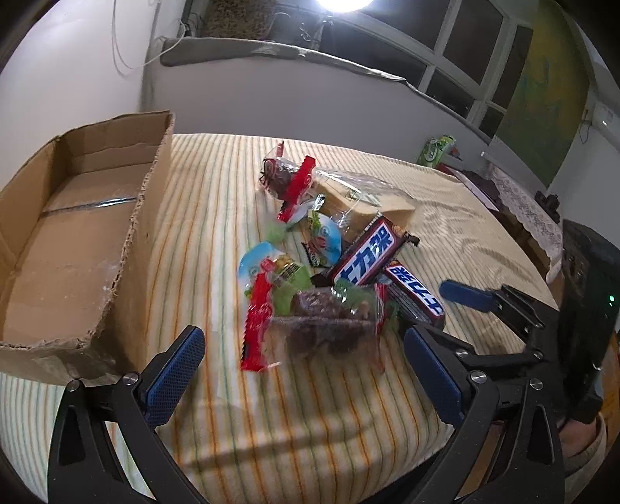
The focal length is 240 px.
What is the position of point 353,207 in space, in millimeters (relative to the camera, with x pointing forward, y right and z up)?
(180, 37, 39)

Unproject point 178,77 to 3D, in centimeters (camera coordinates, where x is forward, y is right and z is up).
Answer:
(46.6, -36.7, 52.1)

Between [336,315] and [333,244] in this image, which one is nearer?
[336,315]

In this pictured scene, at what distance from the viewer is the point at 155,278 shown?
131 millimetres

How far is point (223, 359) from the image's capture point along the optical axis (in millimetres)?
111

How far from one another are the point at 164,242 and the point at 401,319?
0.578 feet

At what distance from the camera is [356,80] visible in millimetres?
604

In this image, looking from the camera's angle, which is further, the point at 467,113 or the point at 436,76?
the point at 467,113

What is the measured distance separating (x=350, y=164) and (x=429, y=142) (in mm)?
763

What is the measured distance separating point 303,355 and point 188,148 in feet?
0.92

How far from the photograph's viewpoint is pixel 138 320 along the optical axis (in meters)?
0.09

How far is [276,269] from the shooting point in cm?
13.7

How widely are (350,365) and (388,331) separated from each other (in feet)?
0.13

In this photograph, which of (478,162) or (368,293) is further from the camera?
(478,162)

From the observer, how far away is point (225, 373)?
0.348 feet

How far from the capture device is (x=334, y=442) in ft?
0.30

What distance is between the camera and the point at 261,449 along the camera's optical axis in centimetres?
8.3

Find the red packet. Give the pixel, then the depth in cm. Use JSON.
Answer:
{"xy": [258, 318], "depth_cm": 11.0}
